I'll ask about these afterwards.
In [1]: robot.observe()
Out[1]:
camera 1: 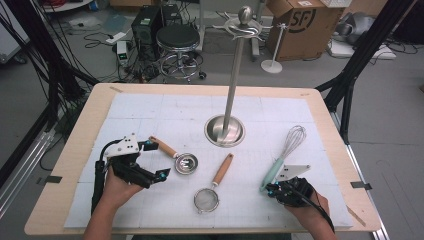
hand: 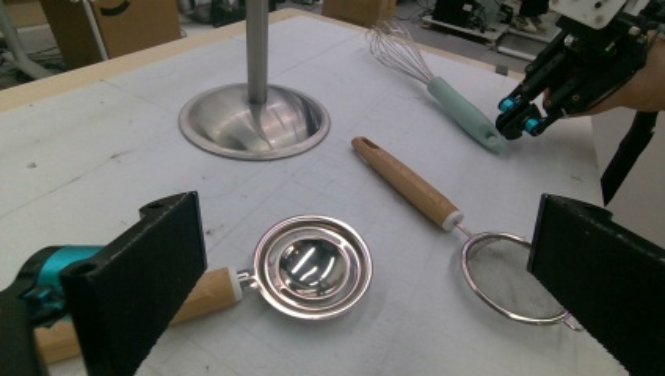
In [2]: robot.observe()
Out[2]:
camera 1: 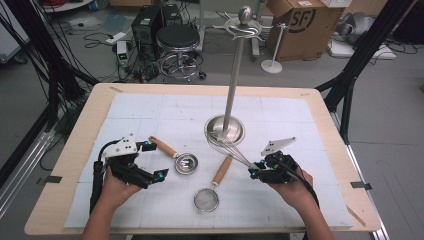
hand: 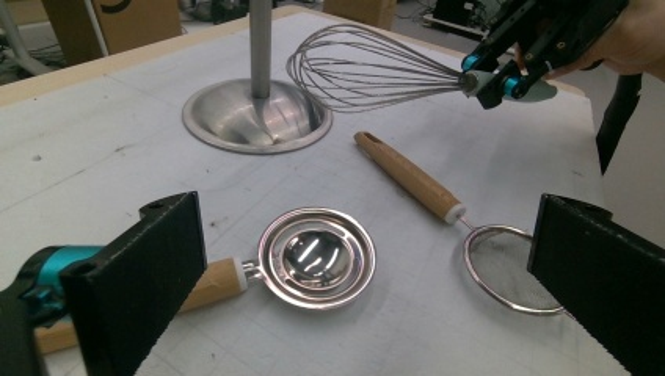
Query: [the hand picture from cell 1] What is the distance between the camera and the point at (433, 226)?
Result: 0.260 meters
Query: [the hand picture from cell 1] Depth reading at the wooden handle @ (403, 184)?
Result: 0.272 meters
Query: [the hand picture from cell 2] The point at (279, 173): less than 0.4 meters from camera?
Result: yes
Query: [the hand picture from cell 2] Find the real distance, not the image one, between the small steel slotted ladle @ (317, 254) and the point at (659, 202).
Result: 1.796 meters
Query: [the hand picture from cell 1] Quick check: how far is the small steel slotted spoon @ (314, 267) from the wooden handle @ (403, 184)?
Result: 0.110 meters
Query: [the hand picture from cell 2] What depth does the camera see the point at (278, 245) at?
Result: 0.208 meters
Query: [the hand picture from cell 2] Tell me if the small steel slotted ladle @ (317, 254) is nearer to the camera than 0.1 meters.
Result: no
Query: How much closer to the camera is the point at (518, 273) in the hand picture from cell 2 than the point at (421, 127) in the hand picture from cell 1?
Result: 0.144 meters
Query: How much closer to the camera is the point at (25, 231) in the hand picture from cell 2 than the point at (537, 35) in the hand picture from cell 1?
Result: 2.950 meters
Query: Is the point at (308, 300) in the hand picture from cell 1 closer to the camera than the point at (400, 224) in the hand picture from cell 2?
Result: yes
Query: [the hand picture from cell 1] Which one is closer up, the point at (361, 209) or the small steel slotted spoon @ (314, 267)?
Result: the small steel slotted spoon @ (314, 267)
